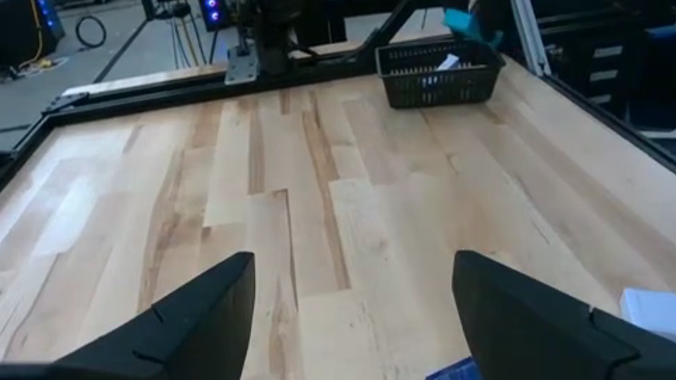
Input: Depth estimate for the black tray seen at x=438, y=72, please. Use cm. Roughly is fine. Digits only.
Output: 57
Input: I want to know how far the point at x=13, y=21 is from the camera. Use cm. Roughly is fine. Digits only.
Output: 348
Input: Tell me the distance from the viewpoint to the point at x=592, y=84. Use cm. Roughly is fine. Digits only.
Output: 77
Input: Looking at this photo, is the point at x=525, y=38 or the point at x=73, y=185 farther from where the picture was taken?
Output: point at x=525, y=38
